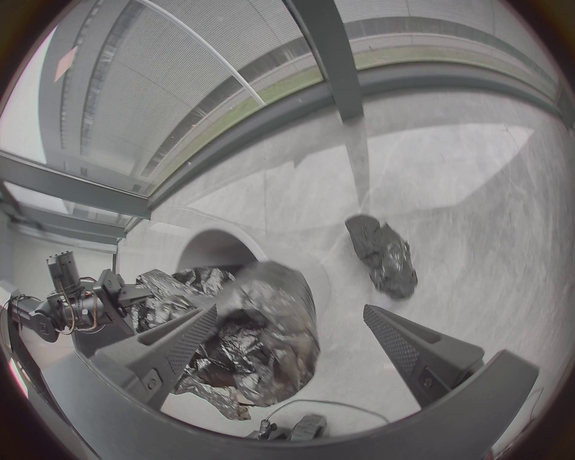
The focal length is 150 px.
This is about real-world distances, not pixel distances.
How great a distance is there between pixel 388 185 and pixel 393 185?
12mm

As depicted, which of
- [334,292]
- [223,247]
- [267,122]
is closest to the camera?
[223,247]

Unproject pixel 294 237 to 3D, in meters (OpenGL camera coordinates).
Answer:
(0.018, -0.017, -0.389)

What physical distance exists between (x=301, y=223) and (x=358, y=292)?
20.8cm

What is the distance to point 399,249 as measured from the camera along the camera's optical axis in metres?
0.217

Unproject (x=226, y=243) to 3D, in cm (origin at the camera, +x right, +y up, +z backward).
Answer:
(-9.2, -2.0, -22.7)

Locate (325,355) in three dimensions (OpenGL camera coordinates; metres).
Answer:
(0.091, -0.297, -0.301)

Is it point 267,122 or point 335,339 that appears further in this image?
point 267,122

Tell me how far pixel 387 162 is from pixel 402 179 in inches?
2.11

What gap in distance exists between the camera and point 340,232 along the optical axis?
0.338 m

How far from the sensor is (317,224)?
36.6 cm

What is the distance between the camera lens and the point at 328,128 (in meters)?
0.386

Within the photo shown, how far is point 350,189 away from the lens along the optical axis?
34.0cm

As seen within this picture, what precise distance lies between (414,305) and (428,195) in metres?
0.230

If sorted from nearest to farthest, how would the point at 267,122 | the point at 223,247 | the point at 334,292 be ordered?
the point at 223,247 → the point at 334,292 → the point at 267,122

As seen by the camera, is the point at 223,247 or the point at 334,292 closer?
the point at 223,247

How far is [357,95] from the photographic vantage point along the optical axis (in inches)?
10.87

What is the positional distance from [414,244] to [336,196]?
0.666ft

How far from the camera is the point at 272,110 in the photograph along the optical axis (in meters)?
0.437

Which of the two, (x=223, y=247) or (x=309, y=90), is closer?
(x=223, y=247)

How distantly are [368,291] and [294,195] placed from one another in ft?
0.957

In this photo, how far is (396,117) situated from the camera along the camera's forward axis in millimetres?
297

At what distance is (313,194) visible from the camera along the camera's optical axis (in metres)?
0.382
